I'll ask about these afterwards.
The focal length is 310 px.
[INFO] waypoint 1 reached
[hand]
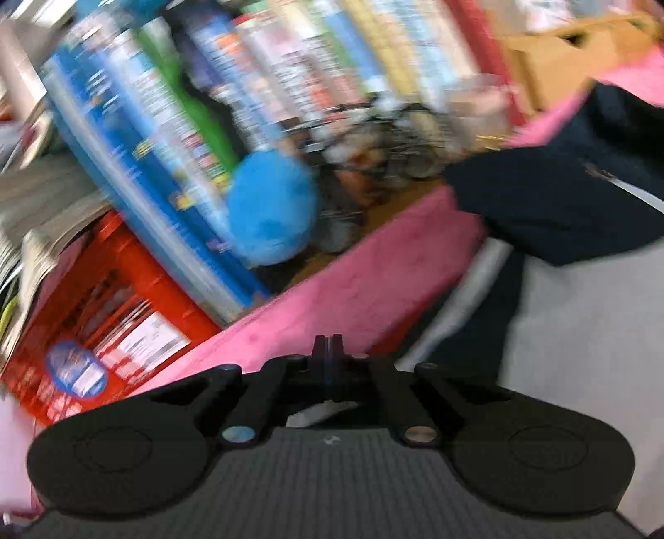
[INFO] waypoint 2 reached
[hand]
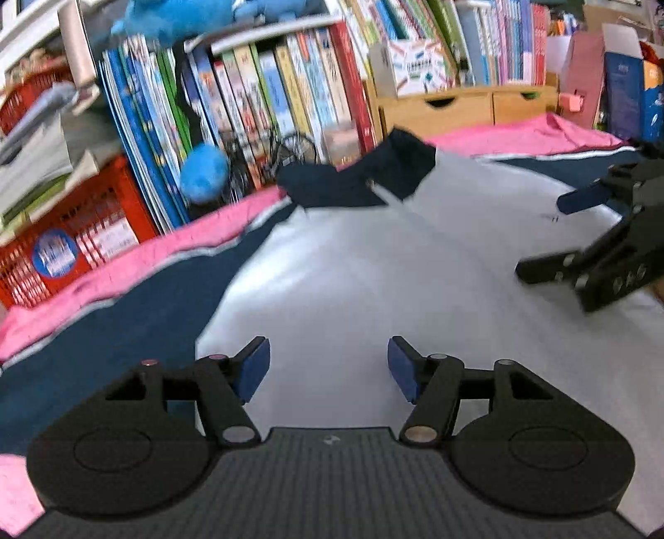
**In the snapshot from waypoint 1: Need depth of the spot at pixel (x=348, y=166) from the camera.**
0.252 meters

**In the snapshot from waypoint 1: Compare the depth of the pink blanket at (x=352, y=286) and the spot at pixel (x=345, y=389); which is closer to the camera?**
The spot at pixel (x=345, y=389)

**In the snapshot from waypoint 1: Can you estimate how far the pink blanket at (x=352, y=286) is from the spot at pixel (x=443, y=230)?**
0.063 meters

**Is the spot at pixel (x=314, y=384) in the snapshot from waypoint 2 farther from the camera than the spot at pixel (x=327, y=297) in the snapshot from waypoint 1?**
No

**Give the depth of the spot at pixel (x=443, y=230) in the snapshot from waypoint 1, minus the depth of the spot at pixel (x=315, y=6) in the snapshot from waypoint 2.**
-0.180 meters

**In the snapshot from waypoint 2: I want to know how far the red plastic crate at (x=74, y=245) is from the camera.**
0.339 meters

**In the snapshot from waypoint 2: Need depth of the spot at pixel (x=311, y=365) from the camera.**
0.162 meters

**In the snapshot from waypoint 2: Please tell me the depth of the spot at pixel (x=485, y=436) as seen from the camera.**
0.054 meters

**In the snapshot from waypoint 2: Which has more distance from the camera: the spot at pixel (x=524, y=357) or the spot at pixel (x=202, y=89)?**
The spot at pixel (x=202, y=89)

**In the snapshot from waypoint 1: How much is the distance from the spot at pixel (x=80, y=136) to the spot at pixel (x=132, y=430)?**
0.233 meters

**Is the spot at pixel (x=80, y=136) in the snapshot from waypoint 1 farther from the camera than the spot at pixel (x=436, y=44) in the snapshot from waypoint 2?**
No

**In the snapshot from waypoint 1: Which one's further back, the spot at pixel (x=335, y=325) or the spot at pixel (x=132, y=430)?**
The spot at pixel (x=335, y=325)

